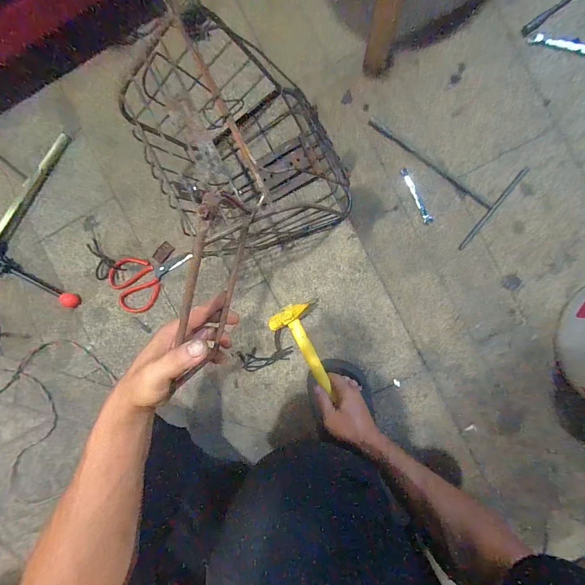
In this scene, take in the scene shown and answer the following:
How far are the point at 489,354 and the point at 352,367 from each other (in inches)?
9.96

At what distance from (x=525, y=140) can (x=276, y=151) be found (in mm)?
443

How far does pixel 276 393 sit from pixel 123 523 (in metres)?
0.337

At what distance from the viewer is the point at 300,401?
1.902 ft

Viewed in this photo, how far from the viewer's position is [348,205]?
553 mm

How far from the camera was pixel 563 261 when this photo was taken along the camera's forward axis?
0.518 metres

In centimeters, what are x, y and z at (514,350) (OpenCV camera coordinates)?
(40.6, 10.6, 53.6)

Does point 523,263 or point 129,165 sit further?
point 129,165

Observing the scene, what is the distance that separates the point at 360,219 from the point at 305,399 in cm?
36.5

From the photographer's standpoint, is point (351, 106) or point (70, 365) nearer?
point (351, 106)

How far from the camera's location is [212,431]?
59.2 cm

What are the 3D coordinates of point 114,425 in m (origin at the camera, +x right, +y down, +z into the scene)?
(-0.168, 0.126, 0.277)

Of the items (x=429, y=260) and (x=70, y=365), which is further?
(x=70, y=365)

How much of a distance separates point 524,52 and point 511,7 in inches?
3.00

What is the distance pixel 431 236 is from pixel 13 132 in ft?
2.845

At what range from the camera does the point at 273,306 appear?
58.0 centimetres

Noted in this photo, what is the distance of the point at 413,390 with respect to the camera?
561 millimetres

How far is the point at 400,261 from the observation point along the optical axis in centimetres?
55.2

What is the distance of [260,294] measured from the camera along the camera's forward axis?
22.90 inches

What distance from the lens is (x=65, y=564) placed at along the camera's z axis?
0.808ft

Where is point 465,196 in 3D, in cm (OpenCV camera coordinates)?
(31.9, -17.7, 53.7)
